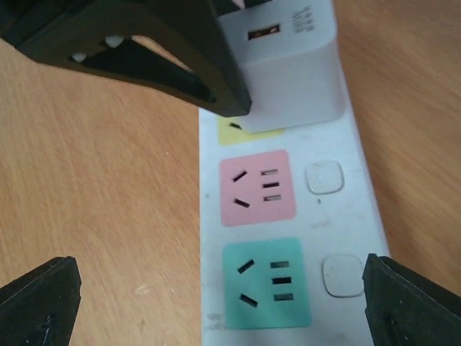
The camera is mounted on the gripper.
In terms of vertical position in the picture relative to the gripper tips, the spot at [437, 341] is further down.
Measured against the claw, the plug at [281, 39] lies right.
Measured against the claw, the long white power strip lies right.
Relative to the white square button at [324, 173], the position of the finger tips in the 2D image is lower.
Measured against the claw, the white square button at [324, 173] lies right.
